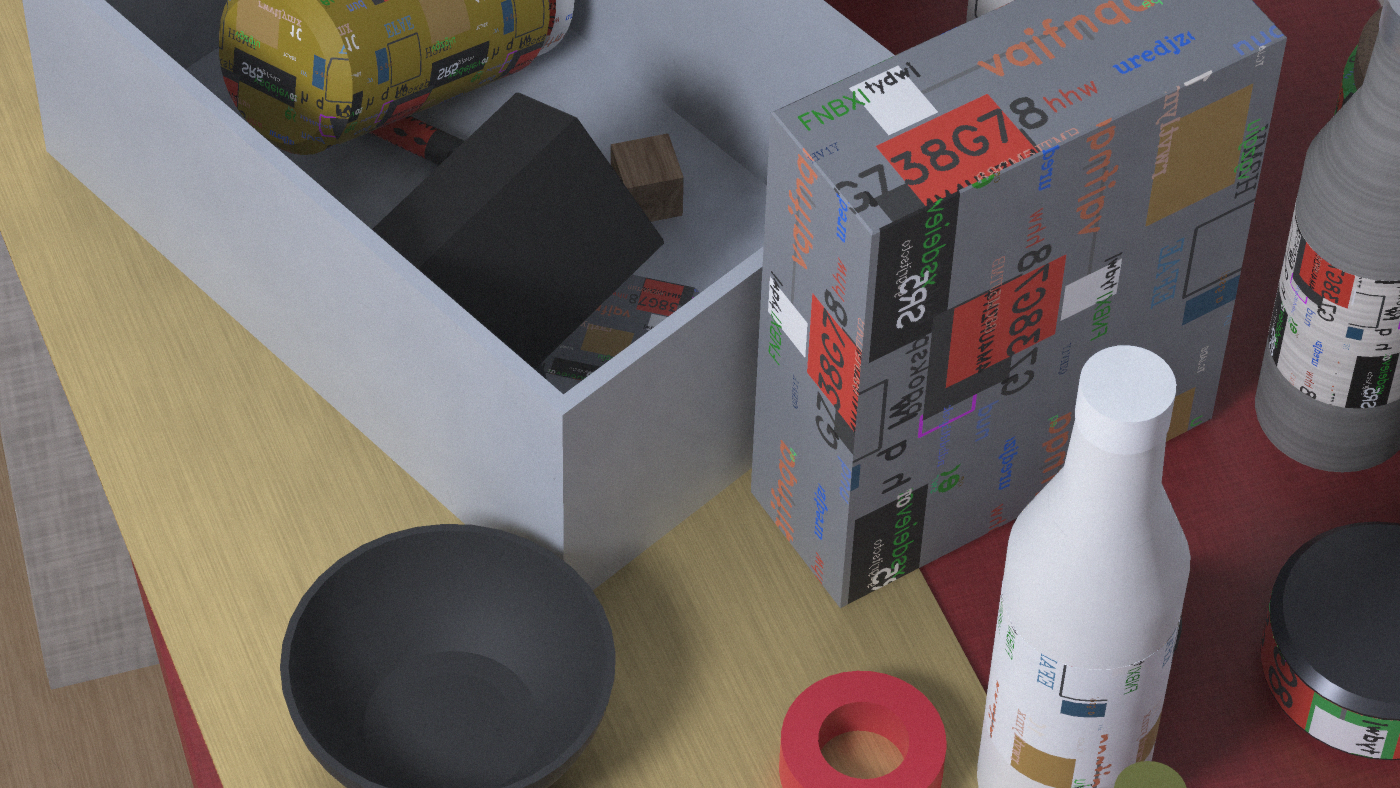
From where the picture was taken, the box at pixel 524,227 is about 1.51 metres away.
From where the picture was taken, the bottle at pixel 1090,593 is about 1.35 metres away.
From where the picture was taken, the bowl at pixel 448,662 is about 1.51 metres away.
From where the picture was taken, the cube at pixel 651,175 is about 1.62 metres away.
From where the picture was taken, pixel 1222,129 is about 1.43 metres away.
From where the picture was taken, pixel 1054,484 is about 1.35 metres away.
